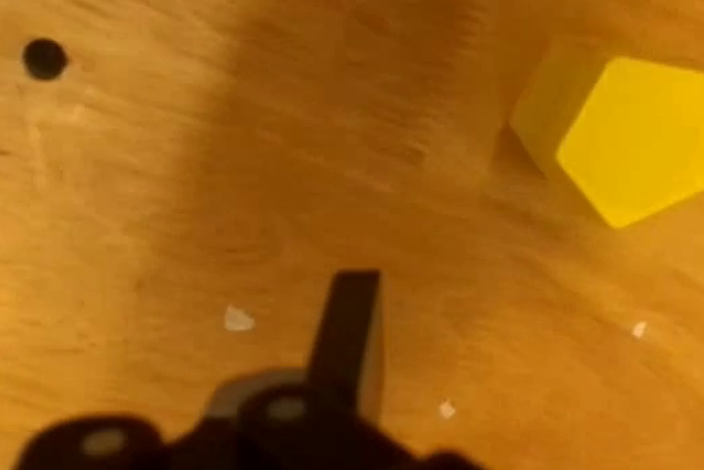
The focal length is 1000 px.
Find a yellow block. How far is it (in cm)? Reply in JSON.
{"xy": [643, 138], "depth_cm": 22.4}
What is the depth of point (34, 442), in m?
0.11
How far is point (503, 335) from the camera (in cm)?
27.6
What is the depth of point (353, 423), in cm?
11.1
